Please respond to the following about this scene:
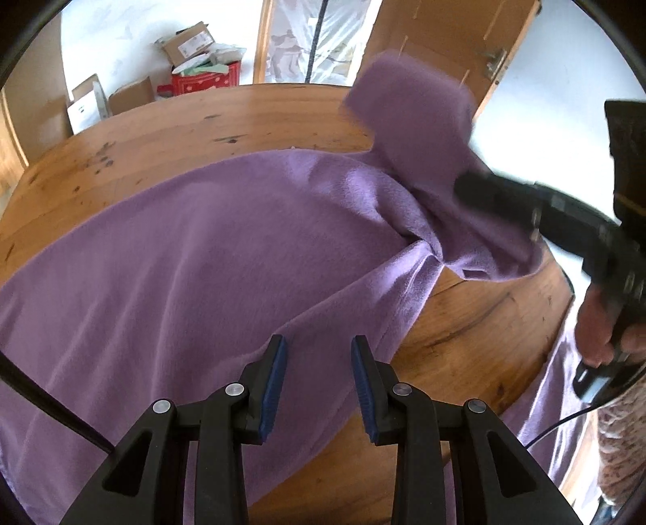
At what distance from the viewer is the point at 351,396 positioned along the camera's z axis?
12.3 cm

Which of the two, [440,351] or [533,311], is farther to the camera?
[533,311]

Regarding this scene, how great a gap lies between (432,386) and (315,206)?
0.148 metres

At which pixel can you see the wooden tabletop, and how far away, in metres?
(477, 323), 0.166 metres

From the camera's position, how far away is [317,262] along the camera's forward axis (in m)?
0.155

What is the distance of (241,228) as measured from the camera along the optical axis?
15.7 centimetres

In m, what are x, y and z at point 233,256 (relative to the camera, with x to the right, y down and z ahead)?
(-0.054, -0.013, 0.148)

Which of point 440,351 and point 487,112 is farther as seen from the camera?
point 487,112

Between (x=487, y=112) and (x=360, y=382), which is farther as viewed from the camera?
(x=487, y=112)

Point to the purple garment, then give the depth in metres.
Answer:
(201, 258), 0.141 metres

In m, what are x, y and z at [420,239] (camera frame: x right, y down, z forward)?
(0.072, -0.029, 0.173)

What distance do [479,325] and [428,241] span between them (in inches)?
3.11

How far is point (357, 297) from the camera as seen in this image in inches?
5.68

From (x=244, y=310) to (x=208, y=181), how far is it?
11.3 cm

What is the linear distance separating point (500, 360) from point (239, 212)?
23.0 centimetres

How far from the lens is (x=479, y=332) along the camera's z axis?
0.532 feet

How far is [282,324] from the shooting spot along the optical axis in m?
0.135

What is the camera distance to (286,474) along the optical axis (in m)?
0.098

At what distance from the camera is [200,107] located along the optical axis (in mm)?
237
